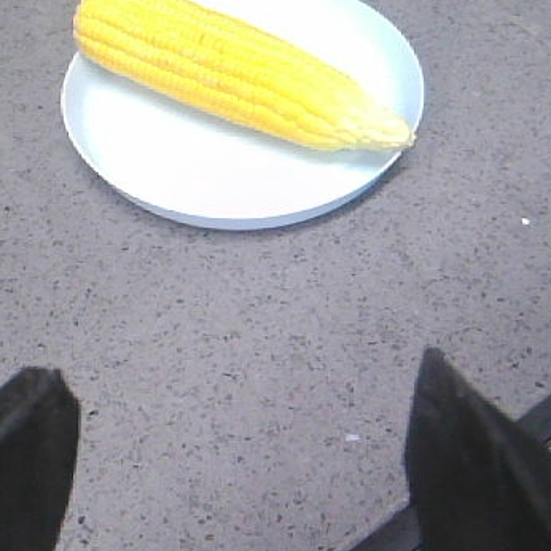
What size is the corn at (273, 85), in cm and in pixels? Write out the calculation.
Actual span ≈ 17.9 cm
Endpoints: (77, 8), (411, 140)
Span in the image = √((411 - 77)² + (140 - 8)²) = 359 px
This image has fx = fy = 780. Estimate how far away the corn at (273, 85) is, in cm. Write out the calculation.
Distance = focal length · actual span / span in the image = 780 · 17.9 / 359 = 38.9 cm
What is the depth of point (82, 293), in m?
0.343
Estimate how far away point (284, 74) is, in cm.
36.0
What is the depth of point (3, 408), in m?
0.098
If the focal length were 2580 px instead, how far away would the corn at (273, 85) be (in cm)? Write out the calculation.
Distance = focal length · actual span / span in the image = 2580 · 17.9 / 359 = 128.6 cm
